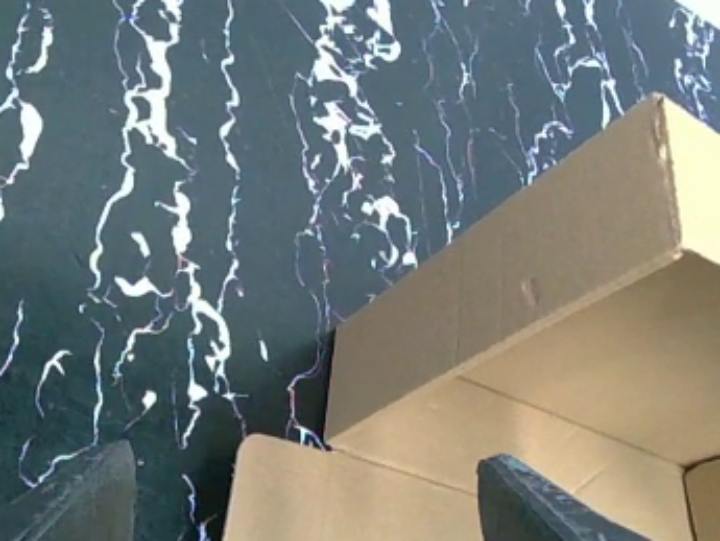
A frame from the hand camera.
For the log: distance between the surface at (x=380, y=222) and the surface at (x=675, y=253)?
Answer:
21.6 centimeters
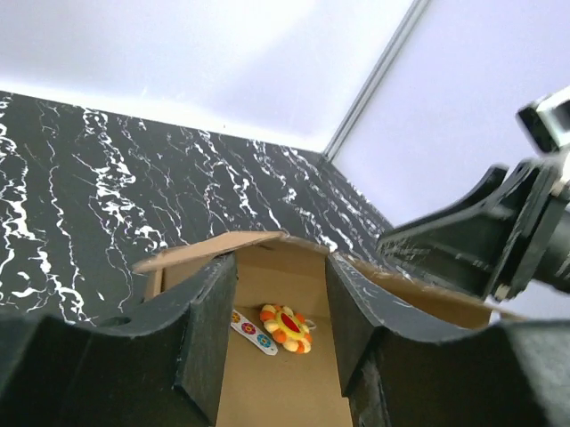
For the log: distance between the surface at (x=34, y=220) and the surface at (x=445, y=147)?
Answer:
78.6 centimeters
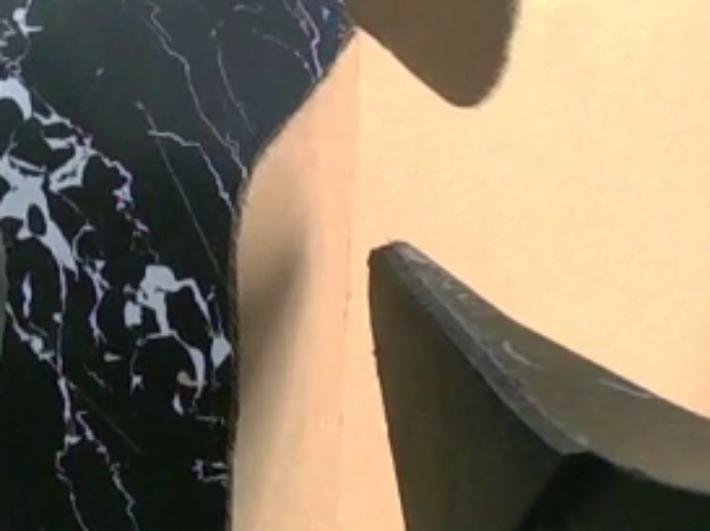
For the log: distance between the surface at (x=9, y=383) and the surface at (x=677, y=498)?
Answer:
24.0 centimeters
